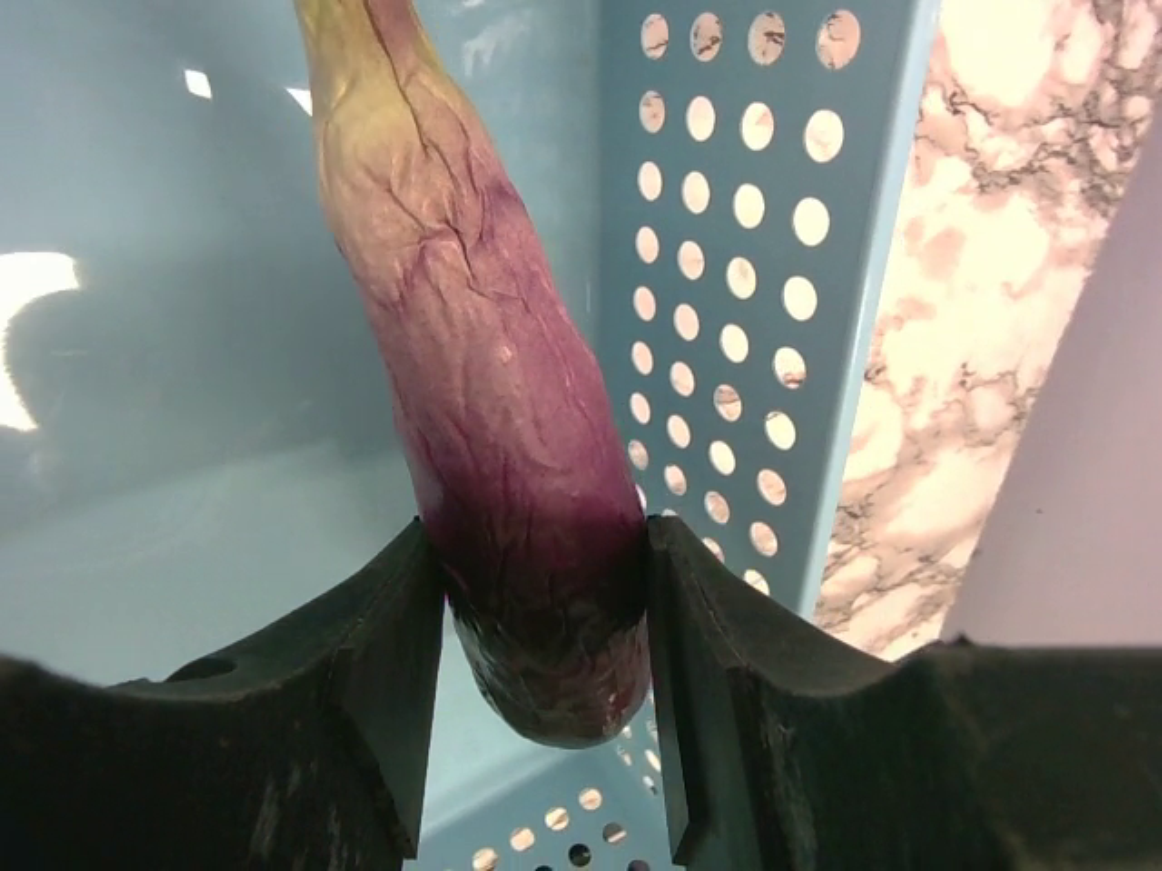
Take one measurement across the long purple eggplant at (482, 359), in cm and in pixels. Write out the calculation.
Actual size: about 3.1 cm
Edges: (392, 388), (576, 330)
Apparent size = sqrt((576 - 392)^2 + (388 - 330)^2) = 193 px
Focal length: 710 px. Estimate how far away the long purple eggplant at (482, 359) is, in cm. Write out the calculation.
Depth = focal length * actual size / apparent size = 710 * 3.1 / 193 = 11.4 cm
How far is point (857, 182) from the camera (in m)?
0.122
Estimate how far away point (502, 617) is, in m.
0.124
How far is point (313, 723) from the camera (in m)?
0.071
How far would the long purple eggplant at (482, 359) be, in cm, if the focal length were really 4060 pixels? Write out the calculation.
Depth = focal length * actual size / apparent size = 4060 * 3.1 / 193 = 65.2 cm
